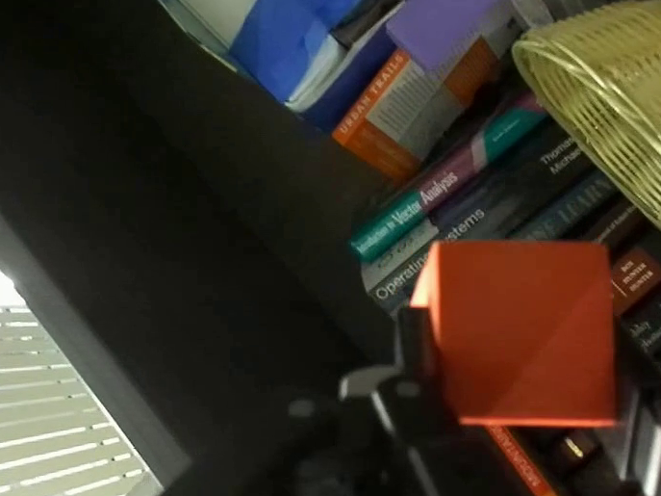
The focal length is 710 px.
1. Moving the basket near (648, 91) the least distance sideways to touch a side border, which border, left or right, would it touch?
right
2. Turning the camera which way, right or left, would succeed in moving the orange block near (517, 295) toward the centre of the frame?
right
